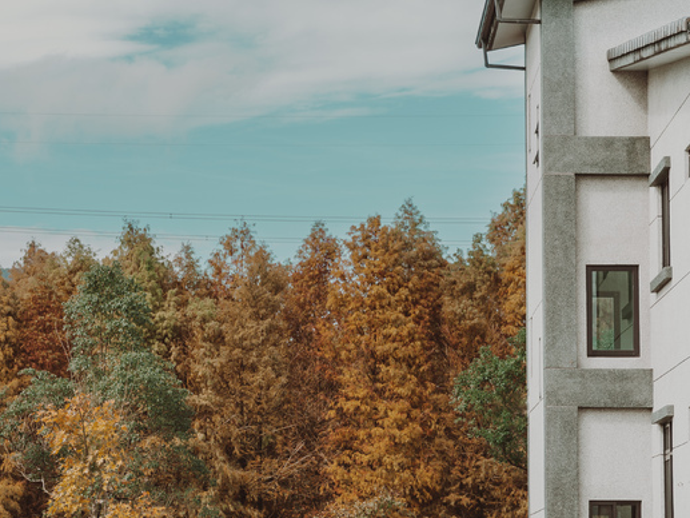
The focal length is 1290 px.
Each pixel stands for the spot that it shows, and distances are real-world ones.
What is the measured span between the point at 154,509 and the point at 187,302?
16.5 m

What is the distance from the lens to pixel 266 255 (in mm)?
42270

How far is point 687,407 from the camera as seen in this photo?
52.8 feet

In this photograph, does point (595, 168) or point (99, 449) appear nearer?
point (595, 168)

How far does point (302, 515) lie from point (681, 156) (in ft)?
78.3

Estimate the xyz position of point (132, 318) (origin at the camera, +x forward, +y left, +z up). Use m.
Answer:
(37.54, 6.20, -1.74)

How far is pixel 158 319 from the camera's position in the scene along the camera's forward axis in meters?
43.2

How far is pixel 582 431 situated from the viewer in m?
17.8

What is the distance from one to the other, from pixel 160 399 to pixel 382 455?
6.48 metres

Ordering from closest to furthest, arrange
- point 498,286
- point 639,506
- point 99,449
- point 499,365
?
point 639,506 → point 99,449 → point 499,365 → point 498,286

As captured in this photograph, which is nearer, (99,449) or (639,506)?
(639,506)

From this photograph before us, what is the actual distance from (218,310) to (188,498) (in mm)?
8615

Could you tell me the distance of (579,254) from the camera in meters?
18.2

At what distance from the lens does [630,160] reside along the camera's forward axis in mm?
18192

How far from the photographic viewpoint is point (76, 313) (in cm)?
3738

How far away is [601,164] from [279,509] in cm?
2264

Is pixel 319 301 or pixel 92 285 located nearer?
pixel 92 285

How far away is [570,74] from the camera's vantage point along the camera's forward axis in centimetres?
1841

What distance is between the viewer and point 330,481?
1486 inches

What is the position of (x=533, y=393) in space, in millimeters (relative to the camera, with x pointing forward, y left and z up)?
(19432, -2842, -2028)

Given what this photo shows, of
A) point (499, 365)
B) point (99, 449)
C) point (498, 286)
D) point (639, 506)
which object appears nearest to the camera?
point (639, 506)

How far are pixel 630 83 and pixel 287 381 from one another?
2320 cm

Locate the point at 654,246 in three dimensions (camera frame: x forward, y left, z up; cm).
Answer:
(1797, -430, 17)
